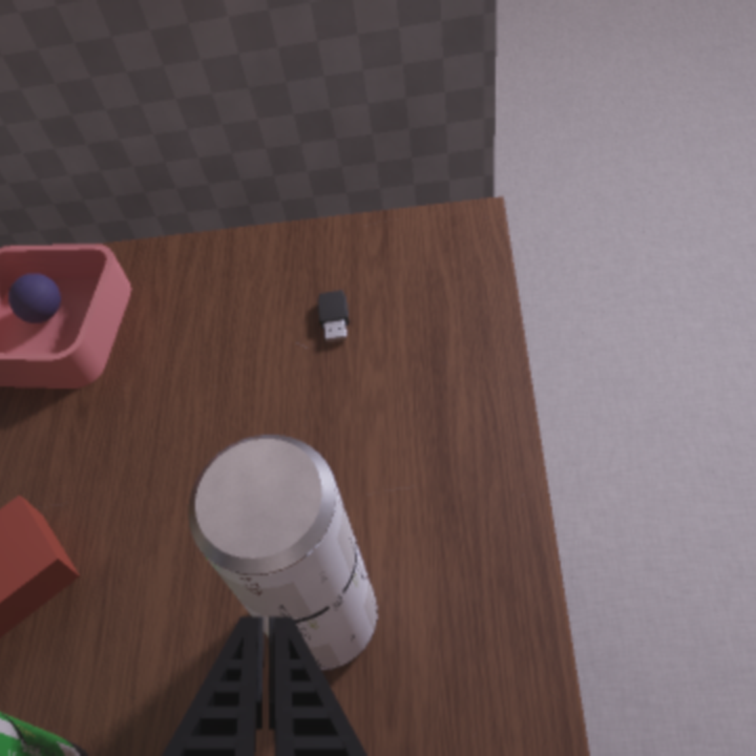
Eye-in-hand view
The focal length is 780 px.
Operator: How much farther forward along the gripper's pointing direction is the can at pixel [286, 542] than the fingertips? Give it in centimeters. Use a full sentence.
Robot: The approach-axis offset between the TCP and the can at pixel [286, 542] is 10.1 centimeters.
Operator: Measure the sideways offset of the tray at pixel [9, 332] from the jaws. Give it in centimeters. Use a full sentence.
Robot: The lateral offset of the tray at pixel [9, 332] from the gripper fingertips is 17.5 centimeters to the left.
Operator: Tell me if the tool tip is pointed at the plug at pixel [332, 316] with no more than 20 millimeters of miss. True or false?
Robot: False.
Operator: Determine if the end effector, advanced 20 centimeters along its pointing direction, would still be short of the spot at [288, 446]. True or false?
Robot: False.
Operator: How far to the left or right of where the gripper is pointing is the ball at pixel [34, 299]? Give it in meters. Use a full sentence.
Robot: Laterally, the ball at pixel [34, 299] lies away from the gripper tips by 0.150 meters to the left.
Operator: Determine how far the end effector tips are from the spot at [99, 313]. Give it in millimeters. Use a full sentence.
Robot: The separation between the fingertips and the spot at [99, 313] measures 365 millimeters.
